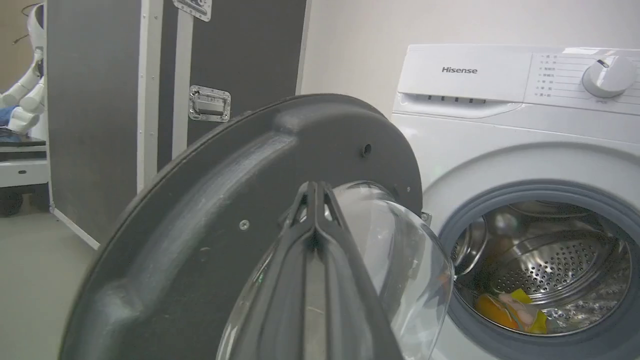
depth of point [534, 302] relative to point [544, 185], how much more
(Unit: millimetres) Behind point [544, 185], at a greater camera distance, sits point [534, 302], by 240 mm.
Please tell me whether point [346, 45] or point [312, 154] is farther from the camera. Seen from the camera, of point [346, 45] and point [312, 154] the further one is point [346, 45].
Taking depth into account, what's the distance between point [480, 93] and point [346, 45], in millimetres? From point [480, 93] to point [346, 45] it is 796 mm.
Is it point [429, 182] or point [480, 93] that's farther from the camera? Between point [429, 182] and point [480, 93], the one lying at greater depth is point [429, 182].
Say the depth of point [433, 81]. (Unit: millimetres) Point [433, 81] lies at roughly 400 mm from the camera.
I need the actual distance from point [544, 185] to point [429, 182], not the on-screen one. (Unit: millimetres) From point [544, 185] to point [429, 182] it is 165 mm.
